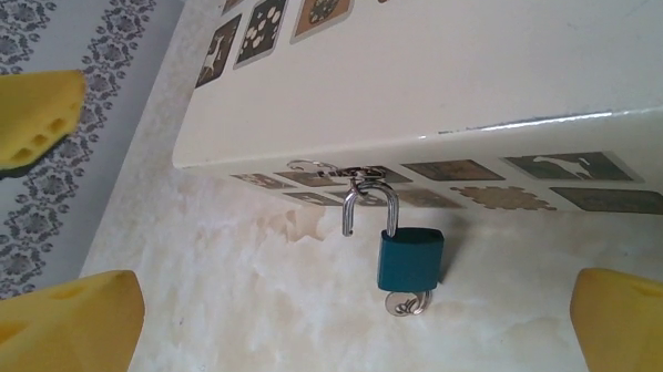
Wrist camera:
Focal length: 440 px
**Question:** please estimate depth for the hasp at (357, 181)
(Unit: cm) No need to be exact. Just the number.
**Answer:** 16

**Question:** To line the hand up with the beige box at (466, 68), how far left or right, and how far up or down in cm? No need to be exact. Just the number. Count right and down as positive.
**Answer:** 3, -4

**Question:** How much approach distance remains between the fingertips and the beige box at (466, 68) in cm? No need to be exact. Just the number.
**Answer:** 3

